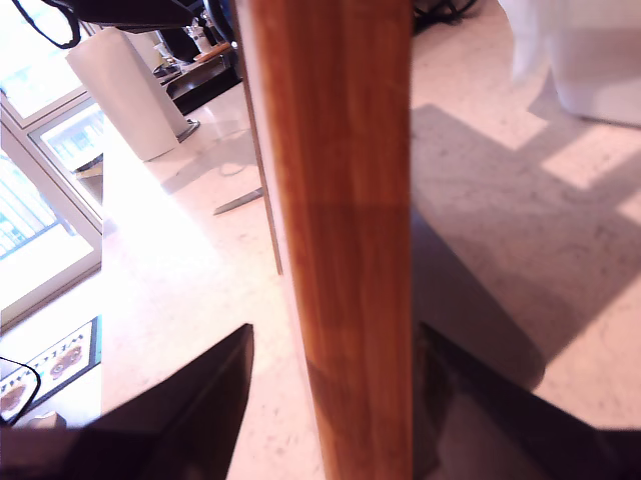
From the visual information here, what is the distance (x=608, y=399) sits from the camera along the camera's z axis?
0.653 ft

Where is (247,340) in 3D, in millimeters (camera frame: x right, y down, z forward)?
(-21, 27, 123)

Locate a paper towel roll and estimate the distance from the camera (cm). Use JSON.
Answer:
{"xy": [125, 90], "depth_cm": 80.0}

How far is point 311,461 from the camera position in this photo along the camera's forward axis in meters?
0.236

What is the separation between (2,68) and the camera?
229.4 centimetres

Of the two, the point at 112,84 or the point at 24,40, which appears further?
the point at 24,40

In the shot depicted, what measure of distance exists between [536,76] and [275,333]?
0.363 m

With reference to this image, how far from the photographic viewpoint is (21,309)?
8.416ft

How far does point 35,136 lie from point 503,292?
2.834 m

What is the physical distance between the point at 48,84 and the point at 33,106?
141mm

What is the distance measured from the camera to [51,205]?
2619 mm

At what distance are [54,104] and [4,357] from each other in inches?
51.89

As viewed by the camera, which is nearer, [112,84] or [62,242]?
[112,84]

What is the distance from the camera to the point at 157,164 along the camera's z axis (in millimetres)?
821

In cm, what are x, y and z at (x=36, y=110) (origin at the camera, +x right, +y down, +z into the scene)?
(-153.9, -69.1, 242.9)

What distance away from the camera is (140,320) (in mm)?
416

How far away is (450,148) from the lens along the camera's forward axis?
0.421 metres

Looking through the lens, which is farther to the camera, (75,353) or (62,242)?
(62,242)
